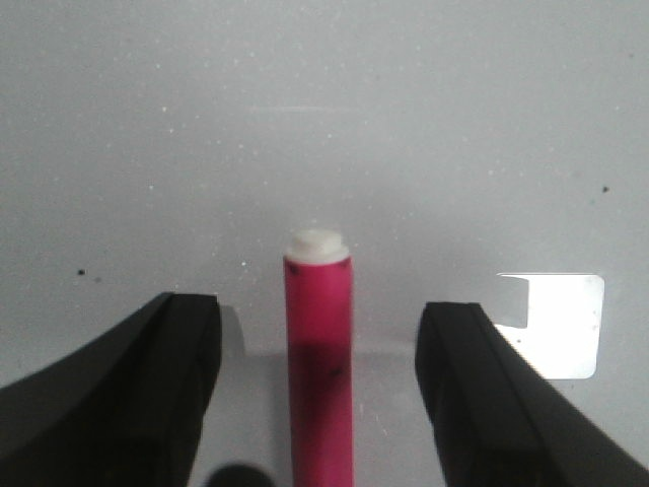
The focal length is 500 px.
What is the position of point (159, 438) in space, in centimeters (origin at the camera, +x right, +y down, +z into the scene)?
(-2.4, 3.1, 7.2)

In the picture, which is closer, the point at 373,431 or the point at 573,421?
the point at 573,421

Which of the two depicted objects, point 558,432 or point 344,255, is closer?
point 558,432

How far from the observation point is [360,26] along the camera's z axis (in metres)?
0.119

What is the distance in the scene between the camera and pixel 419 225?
0.126m

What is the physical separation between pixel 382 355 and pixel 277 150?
60mm

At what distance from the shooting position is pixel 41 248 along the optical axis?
5.07 inches

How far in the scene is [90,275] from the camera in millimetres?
130

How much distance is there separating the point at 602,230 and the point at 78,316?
136 millimetres

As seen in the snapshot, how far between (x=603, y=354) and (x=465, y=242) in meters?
0.047

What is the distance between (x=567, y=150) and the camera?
0.122m

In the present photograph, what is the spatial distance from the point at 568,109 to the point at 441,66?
32 mm

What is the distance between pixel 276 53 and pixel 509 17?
0.182ft

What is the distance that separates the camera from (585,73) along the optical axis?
119mm

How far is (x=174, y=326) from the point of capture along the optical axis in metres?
0.100

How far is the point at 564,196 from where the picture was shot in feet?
0.407

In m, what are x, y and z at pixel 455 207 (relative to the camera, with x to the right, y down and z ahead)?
(0.033, -0.003, 0.125)

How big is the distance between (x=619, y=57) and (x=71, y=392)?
0.132 m

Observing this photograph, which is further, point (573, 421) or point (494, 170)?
point (494, 170)

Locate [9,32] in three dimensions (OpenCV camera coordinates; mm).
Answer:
(-76, -45, 121)

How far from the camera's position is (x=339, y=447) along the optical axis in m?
0.125
